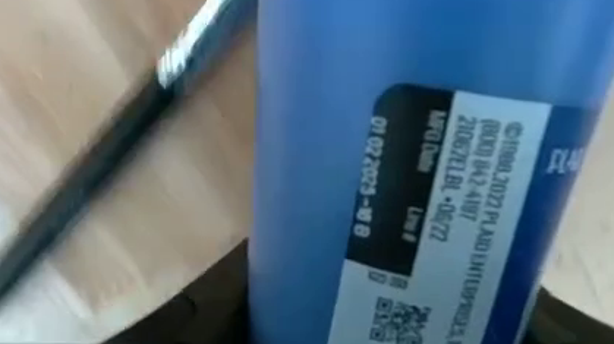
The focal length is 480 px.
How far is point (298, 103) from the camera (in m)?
0.059
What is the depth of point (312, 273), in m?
0.062
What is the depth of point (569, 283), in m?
0.116
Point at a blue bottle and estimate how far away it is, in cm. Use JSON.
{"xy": [449, 15], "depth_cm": 4.9}
